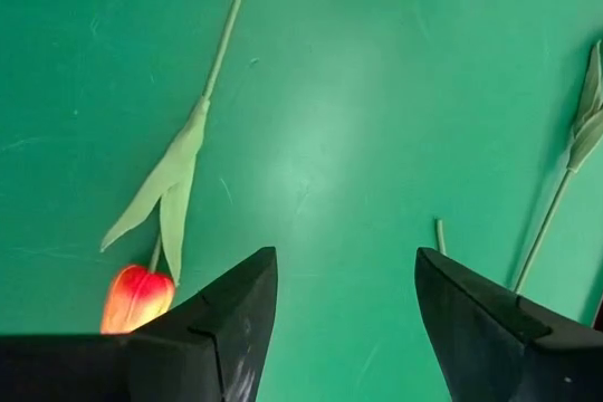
Query: Relative to the gripper's current aim, how far over and up or down is the red tulip near [142, 290] (millimetres)? Leave out the unit. Use signs: + is left and down.
Result: [105, 59]
Query: Given the gripper's current pointing direction, how far ahead of the fingertips is the thin green stem near [568, 172] (millimetres)? Leave out the unit.
Result: 195
Query: remaining gripper advance to the red tulip near [142, 290] (millimetres)? Leave out the unit.
Result: 72
Query: Give me the side offset to the green leaf near [589, 107], measured from the fingertips. (Unit: millimetres) Leave out the unit. Count left as positive.
Result: -221
Query: Left of the end effector or right of it, where's the thin green stem near [568, 172]?
Result: right
Query: remaining gripper advance to the green leaf near [589, 107] (millimetres)? Leave out the unit.
Result: 216
